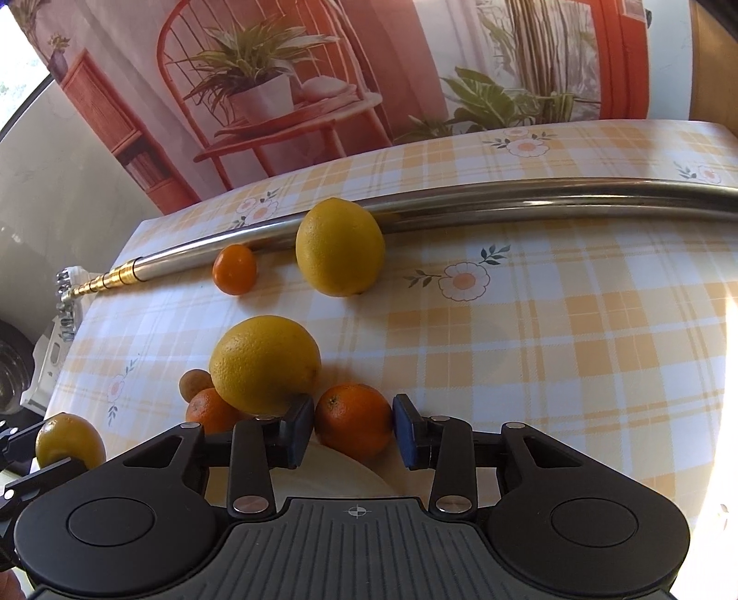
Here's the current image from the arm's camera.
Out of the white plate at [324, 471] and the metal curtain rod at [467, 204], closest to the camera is the white plate.
